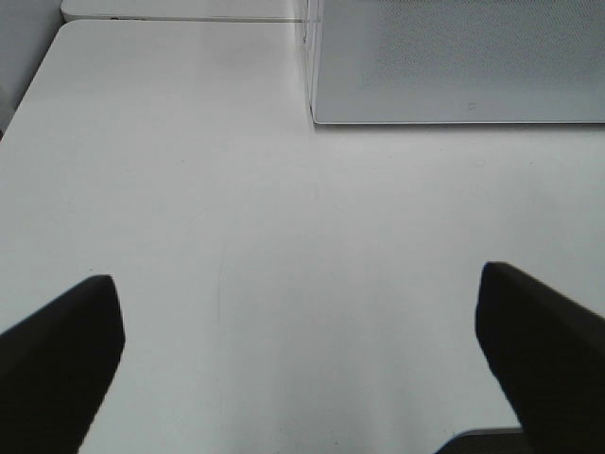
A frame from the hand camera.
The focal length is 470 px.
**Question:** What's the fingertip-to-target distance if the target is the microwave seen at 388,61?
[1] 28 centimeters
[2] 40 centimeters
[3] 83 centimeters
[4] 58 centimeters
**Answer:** [2]

